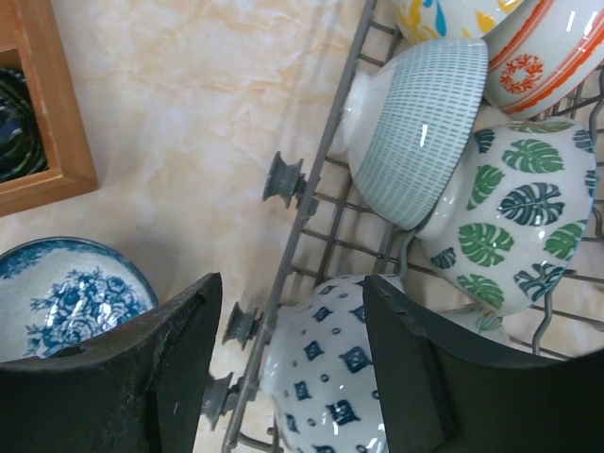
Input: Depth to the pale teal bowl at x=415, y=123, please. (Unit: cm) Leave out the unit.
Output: 17.5
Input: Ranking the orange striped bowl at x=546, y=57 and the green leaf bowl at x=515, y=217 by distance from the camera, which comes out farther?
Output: orange striped bowl
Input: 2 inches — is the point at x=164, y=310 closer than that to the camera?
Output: No
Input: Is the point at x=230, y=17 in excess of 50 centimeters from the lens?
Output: No
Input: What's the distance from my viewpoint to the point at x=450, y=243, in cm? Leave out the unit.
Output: 19.6
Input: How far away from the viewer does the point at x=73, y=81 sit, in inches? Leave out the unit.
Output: 10.9
